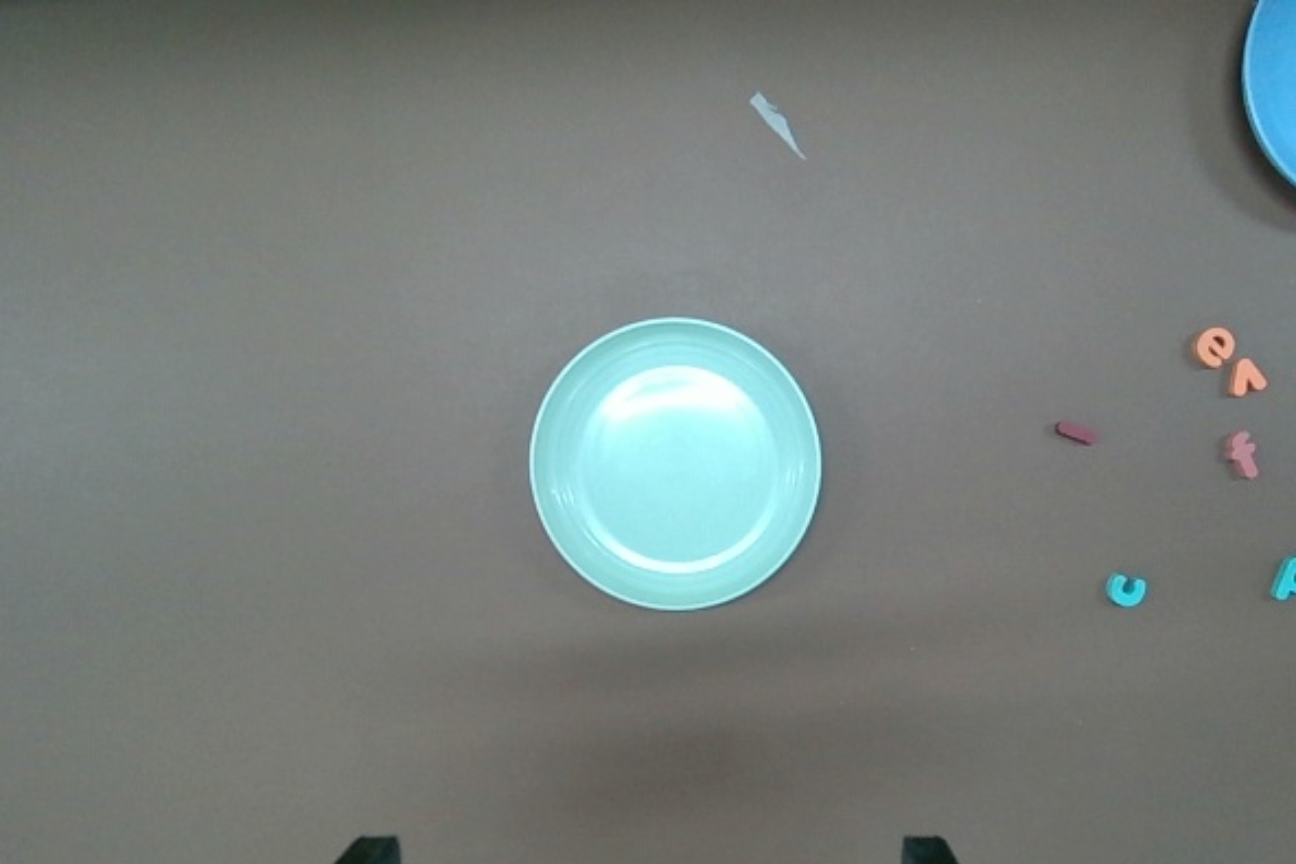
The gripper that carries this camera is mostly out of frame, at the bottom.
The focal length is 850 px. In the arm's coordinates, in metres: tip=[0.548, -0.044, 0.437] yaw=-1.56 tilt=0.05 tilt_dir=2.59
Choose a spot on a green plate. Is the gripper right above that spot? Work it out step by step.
Green plate: at (673, 442)
Where the gripper would land: (711, 539)
Error right in the picture ~ -0.024 m
Error up in the picture ~ 0.068 m
Picture right, in the arm's axes = (cos(yaw), sin(yaw)) = (cos(-1.56), sin(-1.56)) = (0.011, -1.000)
Picture up, in the arm's axes = (-sin(yaw), cos(yaw)) = (1.000, 0.011)
Move = error right * picture right + error up * picture up = -0.024 * (0.011, -1.000) + 0.068 * (1.000, 0.011) = (0.068, 0.025) m
New position = tip + move = (0.548, -0.044) + (0.068, 0.025) = (0.616, -0.019) m
Length of the move = sqrt(0.068**2 + 0.025**2) = 0.072 m
Lined up (within 0.02 m)? 0.072 >= 0.02, so no
